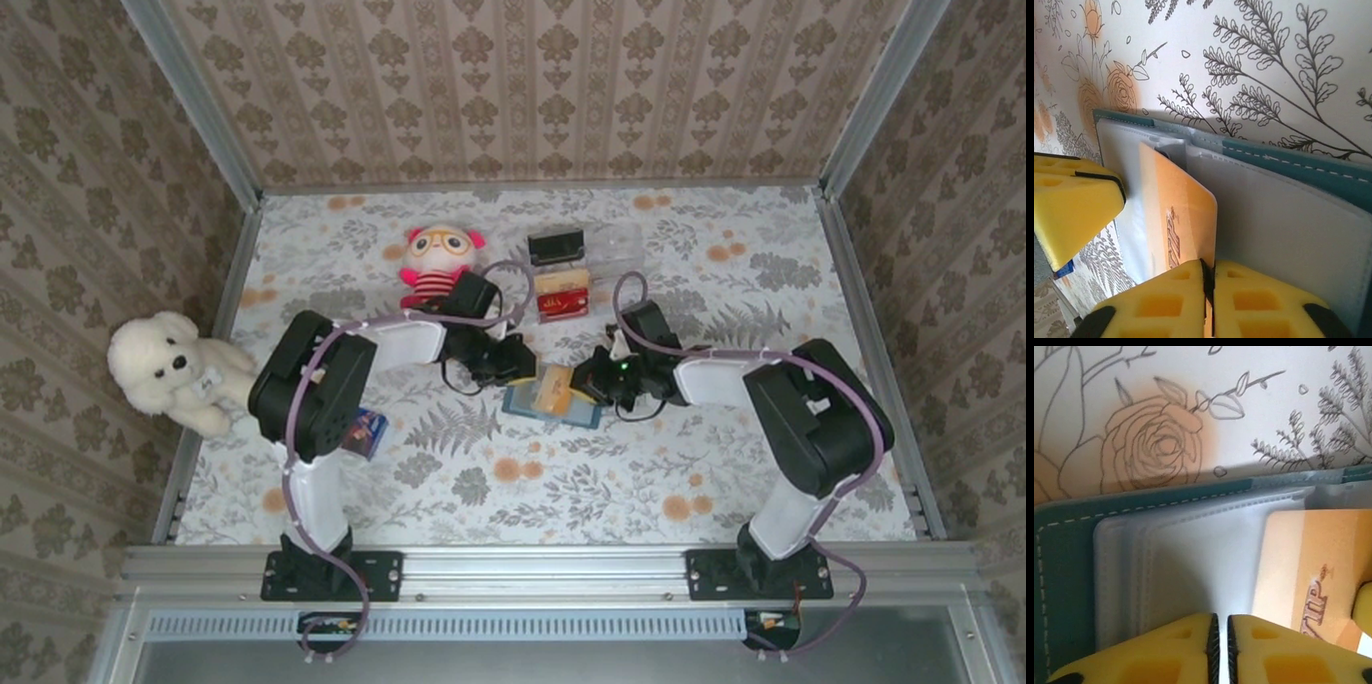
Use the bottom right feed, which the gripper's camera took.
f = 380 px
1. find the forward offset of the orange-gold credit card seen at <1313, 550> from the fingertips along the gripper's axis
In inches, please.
The approach-axis offset between the TCP and the orange-gold credit card seen at <1313, 550> is 0.9 in.
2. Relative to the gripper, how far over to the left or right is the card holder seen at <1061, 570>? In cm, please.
Laterally, the card holder seen at <1061, 570> lies away from the gripper tips by 3.2 cm left.
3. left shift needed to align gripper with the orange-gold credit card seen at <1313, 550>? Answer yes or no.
no
